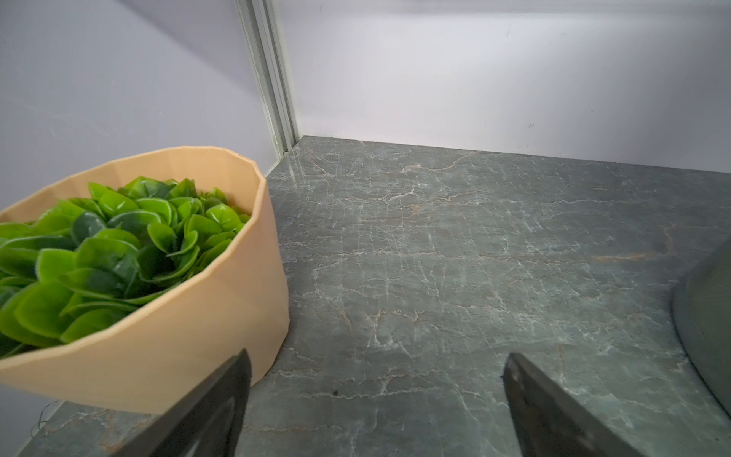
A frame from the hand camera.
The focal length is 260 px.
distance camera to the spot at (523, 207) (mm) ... 312
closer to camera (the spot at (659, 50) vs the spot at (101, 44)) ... spot at (101, 44)
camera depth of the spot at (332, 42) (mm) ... 376
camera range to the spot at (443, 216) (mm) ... 306
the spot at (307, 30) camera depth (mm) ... 376
